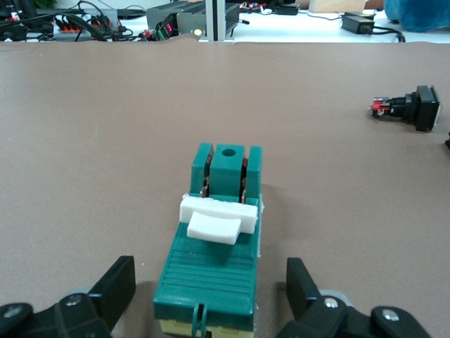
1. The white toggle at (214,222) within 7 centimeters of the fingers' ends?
yes
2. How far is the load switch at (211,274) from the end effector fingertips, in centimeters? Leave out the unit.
4.4
